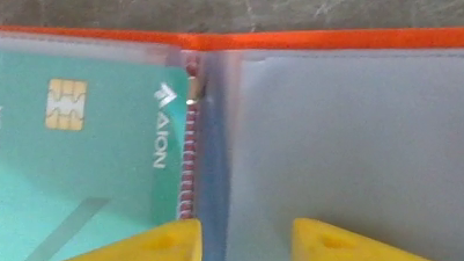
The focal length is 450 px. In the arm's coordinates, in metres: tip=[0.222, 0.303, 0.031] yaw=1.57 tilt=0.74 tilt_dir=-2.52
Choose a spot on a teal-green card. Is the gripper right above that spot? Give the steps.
Teal-green card: pixel (45, 167)
Where the gripper would land: (263, 233)
Error right in the picture: about -0.042 m
Error up in the picture: about 0.014 m
Picture right, in the arm's axes = (cos(yaw), sin(yaw)) = (cos(1.57), sin(1.57)) = (0.001, 1.000)
Picture up, in the arm's axes = (-sin(yaw), cos(yaw)) = (-1.000, 0.001)
Move = error right * picture right + error up * picture up = -0.042 * (0.001, 1.000) + 0.014 * (-1.000, 0.001) = (-0.014, -0.042) m
Target = tip + move = (0.222, 0.303) + (-0.014, -0.042) = (0.208, 0.261) m
Distance to move = sqrt((-0.014)^2 + (-0.042)^2) = 0.044 m
Lined up (within 0.02 m)? 0.044 >= 0.02, so no
